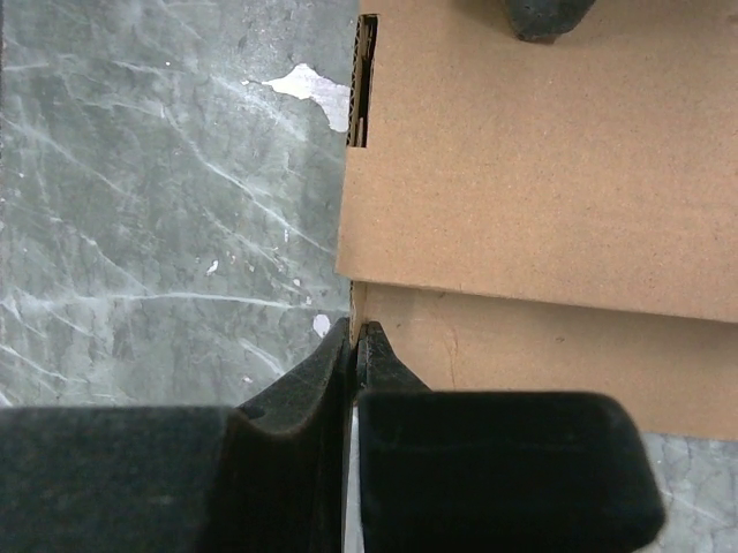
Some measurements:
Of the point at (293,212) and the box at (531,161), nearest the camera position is the box at (531,161).
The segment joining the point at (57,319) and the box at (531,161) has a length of 188 millimetres.
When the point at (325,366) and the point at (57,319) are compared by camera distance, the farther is the point at (57,319).
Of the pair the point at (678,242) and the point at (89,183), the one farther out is the point at (89,183).
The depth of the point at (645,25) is 99 millimetres.
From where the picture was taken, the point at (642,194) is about 102 millimetres away.
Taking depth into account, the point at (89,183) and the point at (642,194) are 185 millimetres apart.
